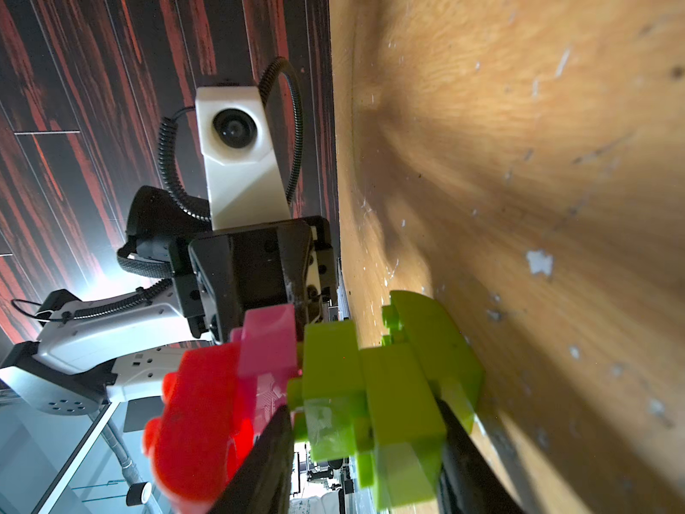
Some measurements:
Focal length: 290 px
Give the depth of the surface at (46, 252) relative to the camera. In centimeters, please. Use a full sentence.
Measured from the camera, the surface at (46, 252) is 74.2 centimeters away.
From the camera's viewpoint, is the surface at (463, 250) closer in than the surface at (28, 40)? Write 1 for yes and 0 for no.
1
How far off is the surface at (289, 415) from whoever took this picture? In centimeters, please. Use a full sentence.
The camera is separated from the surface at (289, 415) by 8.9 centimeters.
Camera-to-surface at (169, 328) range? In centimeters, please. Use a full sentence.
The depth of the surface at (169, 328) is 30.8 centimeters.
